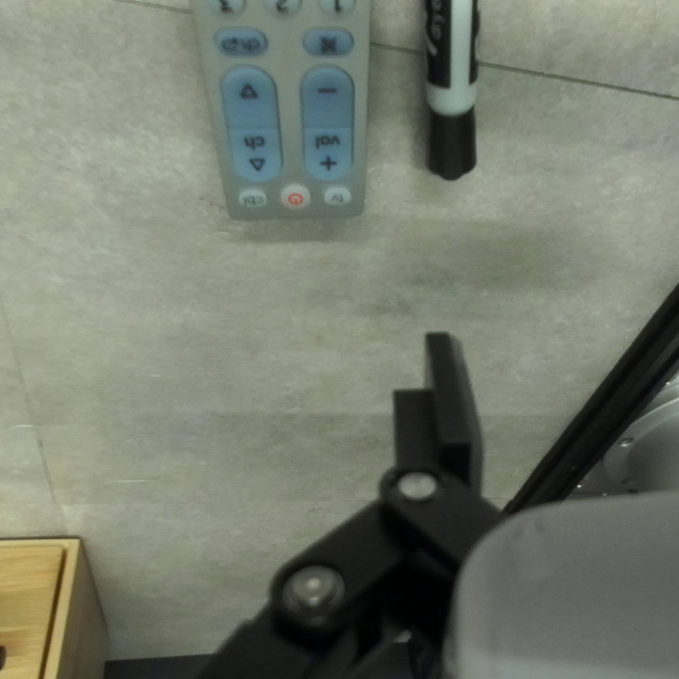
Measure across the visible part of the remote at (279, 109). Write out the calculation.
Physical size ≈ 4.6 cm
Edges: (210, 109), (366, 109)
Apparent size = 366 − 210 = 156 px
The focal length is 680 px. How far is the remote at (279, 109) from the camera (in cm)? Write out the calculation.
Depth = focal length × physical size / apparent size = 680 × 4.6 / 156 = 20.1 cm
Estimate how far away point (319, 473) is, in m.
0.414
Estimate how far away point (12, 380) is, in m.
0.313
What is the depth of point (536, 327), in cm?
33.1
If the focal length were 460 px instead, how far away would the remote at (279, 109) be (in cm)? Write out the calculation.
Depth = focal length × physical size / apparent size = 460 × 4.6 / 156 = 13.6 cm
